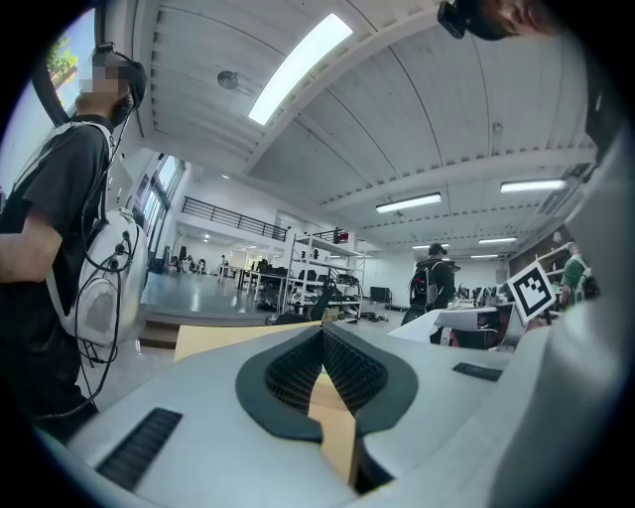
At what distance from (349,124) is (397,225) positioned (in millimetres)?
3184

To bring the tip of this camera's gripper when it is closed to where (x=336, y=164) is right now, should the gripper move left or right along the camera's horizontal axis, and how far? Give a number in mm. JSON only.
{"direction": "right", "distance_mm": 280}

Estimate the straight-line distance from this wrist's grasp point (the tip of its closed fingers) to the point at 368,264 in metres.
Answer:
5.632

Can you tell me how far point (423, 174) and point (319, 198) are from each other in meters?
2.066

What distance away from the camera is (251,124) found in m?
1.443

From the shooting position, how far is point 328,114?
1.294m

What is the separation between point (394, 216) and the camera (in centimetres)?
345.5

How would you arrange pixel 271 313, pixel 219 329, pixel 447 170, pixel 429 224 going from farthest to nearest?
pixel 429 224 > pixel 271 313 > pixel 447 170 > pixel 219 329

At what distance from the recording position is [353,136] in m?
1.545

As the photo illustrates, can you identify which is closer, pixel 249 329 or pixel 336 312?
pixel 249 329

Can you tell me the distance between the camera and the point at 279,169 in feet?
7.661

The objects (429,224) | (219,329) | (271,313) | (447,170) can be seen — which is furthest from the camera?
(429,224)

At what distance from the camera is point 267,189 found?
8.450 feet

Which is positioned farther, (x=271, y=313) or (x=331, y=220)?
(x=331, y=220)

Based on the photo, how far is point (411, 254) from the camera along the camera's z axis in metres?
4.590

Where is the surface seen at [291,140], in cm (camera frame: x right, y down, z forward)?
(-35.8, -149.6, 171.3)

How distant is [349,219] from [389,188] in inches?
71.04

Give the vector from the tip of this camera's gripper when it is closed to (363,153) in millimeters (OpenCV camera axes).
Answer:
(617, -1412, 1678)

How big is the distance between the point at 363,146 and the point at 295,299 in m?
2.648

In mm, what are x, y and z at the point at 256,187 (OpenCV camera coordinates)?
(-1129, -1200, 2511)

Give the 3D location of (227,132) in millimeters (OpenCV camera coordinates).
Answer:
(-1232, -1639, 1534)

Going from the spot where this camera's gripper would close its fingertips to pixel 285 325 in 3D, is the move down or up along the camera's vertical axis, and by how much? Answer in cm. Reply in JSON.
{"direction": "down", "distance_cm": 45.3}

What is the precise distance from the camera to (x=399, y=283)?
4.732m

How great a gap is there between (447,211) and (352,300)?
3087 millimetres

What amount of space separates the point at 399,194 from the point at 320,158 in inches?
64.57

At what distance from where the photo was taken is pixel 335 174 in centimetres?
232.3

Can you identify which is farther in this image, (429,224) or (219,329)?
(429,224)
